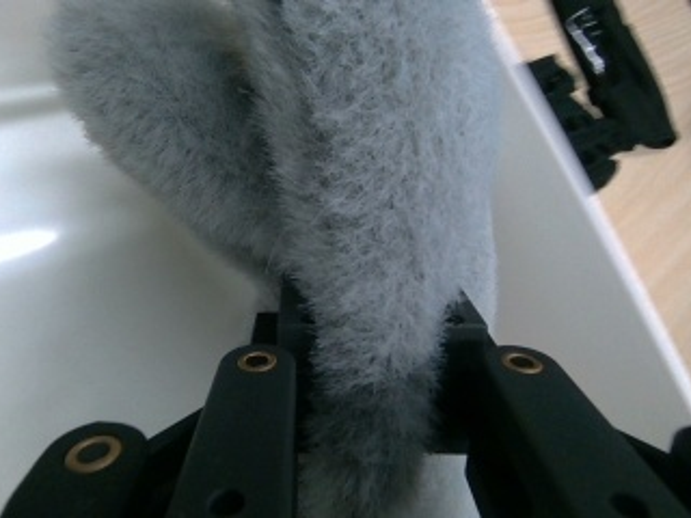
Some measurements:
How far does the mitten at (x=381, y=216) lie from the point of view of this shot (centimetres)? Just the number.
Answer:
7.9
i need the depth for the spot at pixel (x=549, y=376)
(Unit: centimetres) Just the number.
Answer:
7.1
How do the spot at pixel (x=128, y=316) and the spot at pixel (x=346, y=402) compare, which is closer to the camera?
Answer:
spot at pixel (x=346, y=402)
